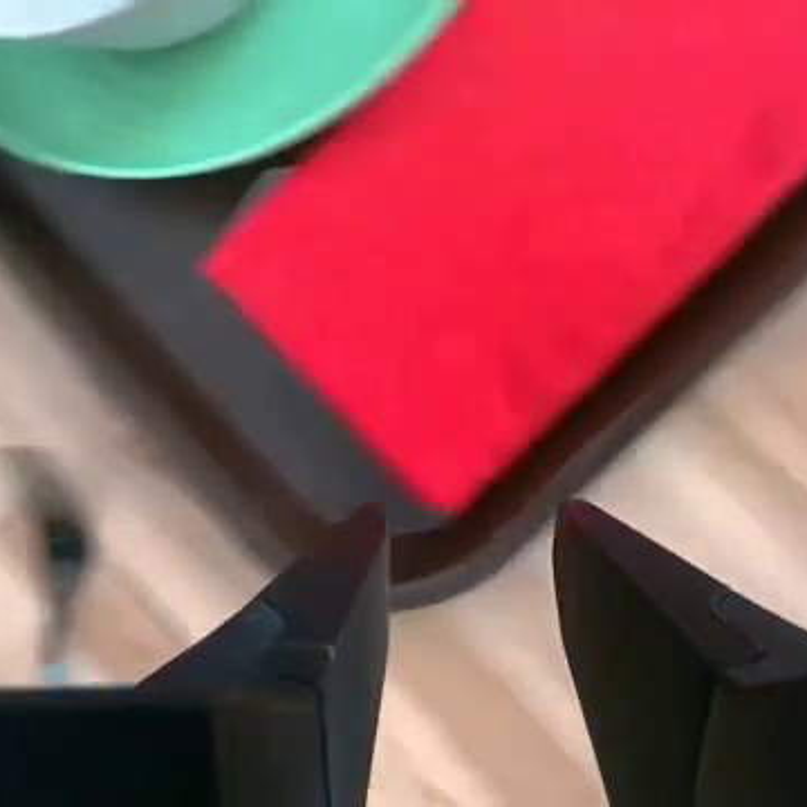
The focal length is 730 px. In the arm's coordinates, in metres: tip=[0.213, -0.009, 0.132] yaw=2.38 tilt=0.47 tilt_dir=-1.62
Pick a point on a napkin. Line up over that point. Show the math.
Napkin: at (568, 202)
Going straight down, the gripper lands at: (559, 461)
Gap right in the picture ≈ 0.001 m
Gap up in the picture ≈ 0.083 m
Picture right, in the arm's axes = (cos(yaw), sin(yaw)) = (cos(2.38), sin(2.38)) = (-0.724, 0.690)
Picture up, in the arm's axes = (-sin(yaw), cos(yaw)) = (-0.690, -0.724)
Move = gap right * picture right + gap up * picture up = 0.001 * (-0.724, 0.690) + 0.083 * (-0.690, -0.724) = (-0.058, -0.059) m
Goal = tip + move = (0.213, -0.009) + (-0.058, -0.059) = (0.155, -0.068) m
Length of the move = sqrt((-0.058)^2 + (-0.059)^2) = 0.083 m
Already lined up (within 0.02 m)? 0.083 >= 0.02, so no
